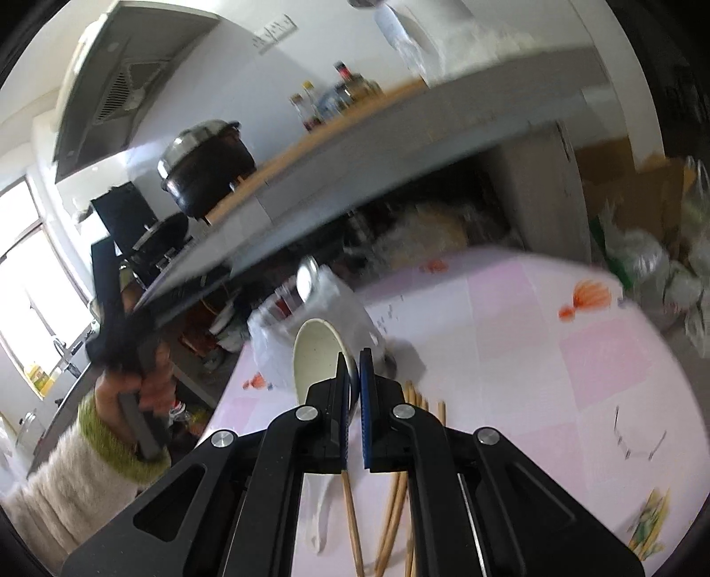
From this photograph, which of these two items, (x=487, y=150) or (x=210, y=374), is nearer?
(x=487, y=150)

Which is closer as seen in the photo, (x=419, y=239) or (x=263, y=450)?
(x=263, y=450)

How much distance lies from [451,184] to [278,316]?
0.674 metres

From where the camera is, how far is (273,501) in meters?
0.046

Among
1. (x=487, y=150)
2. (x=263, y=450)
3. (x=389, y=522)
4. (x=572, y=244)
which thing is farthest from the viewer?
(x=487, y=150)

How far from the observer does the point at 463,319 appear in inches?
14.28

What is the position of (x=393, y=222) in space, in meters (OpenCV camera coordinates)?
(0.092, -0.154, 0.581)

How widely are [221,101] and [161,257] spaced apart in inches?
25.95

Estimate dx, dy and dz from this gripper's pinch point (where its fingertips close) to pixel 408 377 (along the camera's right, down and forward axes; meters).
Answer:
(0.073, 0.074, 0.210)

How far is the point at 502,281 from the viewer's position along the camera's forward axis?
0.372 meters

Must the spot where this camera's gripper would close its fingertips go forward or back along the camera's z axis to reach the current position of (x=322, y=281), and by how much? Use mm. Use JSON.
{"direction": "forward", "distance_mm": 164}

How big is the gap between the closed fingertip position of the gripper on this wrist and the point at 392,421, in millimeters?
53

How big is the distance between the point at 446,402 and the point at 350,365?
8.59 inches

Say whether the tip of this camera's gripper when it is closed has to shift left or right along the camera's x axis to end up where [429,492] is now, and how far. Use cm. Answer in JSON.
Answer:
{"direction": "right", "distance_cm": 1.6}

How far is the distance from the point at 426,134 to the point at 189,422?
142.7cm

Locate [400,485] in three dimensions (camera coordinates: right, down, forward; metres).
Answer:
(0.049, 0.193, 0.220)

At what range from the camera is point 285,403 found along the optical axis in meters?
0.429

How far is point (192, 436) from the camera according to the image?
1.071 m

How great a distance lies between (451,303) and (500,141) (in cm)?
26.6

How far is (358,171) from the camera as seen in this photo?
35.0cm

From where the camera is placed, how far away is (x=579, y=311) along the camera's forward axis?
0.247 m

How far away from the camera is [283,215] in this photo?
41.3 cm

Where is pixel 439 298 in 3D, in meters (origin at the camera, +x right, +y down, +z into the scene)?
(0.142, 0.009, 0.430)

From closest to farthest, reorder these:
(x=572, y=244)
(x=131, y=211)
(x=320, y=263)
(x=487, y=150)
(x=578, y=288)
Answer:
(x=578, y=288)
(x=572, y=244)
(x=487, y=150)
(x=320, y=263)
(x=131, y=211)

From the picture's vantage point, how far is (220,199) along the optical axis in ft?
2.169

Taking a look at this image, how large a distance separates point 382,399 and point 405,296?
405 mm

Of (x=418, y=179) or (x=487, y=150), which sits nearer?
(x=487, y=150)
